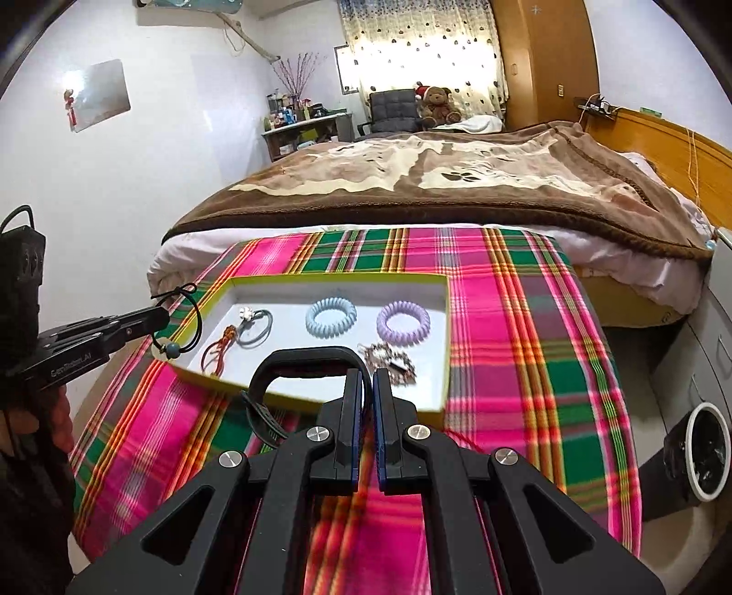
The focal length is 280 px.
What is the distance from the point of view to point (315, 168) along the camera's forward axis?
1.059m

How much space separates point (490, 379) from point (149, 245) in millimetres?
1711

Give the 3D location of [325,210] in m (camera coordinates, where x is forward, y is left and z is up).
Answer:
(0.599, 0.085, 0.215)

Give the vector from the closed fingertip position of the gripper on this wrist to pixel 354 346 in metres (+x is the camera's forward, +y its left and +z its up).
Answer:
(0.136, 0.010, -0.001)

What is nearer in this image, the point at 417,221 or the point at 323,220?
the point at 417,221

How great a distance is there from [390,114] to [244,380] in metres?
2.549

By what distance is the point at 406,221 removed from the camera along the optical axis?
54.8 cm

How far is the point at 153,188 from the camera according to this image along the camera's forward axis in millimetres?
1181

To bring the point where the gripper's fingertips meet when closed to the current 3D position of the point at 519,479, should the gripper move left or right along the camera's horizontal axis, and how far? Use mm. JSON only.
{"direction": "right", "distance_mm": 36}

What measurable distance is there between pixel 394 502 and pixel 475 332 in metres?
0.169

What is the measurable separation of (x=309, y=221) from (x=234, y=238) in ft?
0.687

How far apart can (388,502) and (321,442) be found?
12.9 cm

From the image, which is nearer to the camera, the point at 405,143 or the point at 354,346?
the point at 354,346

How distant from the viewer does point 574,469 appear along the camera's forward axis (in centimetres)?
13.6

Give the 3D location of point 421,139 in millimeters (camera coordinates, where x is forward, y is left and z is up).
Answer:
(1420, -334, 981)

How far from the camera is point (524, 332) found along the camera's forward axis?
0.241m

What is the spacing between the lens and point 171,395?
0.248m

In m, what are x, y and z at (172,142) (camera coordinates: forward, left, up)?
(1.228, 1.196, 1.029)

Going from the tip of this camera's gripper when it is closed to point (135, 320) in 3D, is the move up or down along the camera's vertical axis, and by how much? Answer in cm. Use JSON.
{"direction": "up", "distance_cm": 2.7}

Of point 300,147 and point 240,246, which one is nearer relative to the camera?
point 240,246

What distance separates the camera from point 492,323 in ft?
0.847

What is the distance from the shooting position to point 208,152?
5.076 ft

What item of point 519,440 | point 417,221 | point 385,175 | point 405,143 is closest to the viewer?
point 519,440

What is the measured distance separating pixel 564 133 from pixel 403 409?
1.799m

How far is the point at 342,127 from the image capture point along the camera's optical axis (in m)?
2.118

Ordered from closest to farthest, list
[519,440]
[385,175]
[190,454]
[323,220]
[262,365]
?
[262,365] → [519,440] → [190,454] → [323,220] → [385,175]

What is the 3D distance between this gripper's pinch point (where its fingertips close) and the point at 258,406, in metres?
0.057
